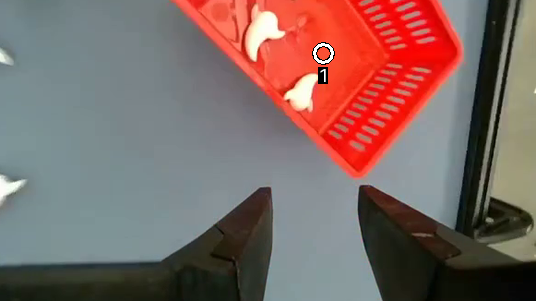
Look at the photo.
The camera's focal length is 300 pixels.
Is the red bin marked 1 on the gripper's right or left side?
Hmm, right.
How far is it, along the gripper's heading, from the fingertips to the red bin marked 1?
Estimated 0.135 m.
